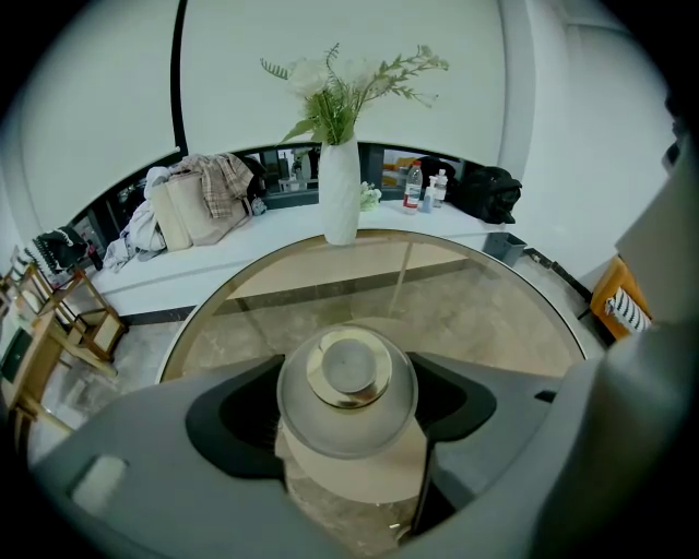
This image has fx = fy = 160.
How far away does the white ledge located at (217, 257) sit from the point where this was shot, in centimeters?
53.9 cm.
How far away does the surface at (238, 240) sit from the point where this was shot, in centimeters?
53.8 cm.
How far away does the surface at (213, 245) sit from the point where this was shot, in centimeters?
50.4 cm.
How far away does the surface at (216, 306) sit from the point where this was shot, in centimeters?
16.3 cm.
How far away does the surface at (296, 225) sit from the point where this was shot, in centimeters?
61.3 cm.
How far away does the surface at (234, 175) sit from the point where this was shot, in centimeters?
47.8 cm.
